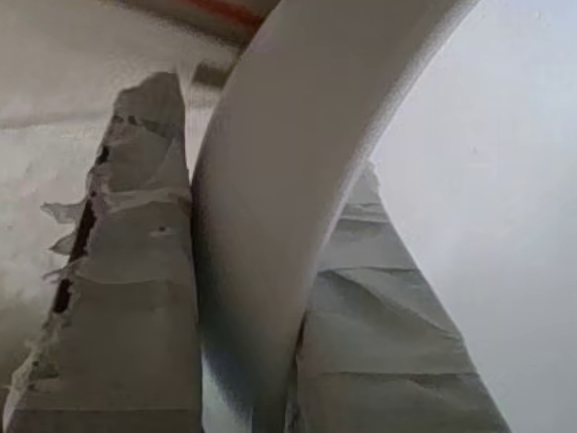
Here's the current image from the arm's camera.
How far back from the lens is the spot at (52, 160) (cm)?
Its depth is about 64.7 centimetres.
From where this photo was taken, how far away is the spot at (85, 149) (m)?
Its depth is about 0.660 metres.
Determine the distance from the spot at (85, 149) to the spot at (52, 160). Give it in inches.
Straight line: 1.1 inches.
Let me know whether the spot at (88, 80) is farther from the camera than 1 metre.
No
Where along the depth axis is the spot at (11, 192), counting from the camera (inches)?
Depth: 25.1 inches.
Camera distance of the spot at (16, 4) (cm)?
Roughly 60.8 centimetres from the viewpoint.
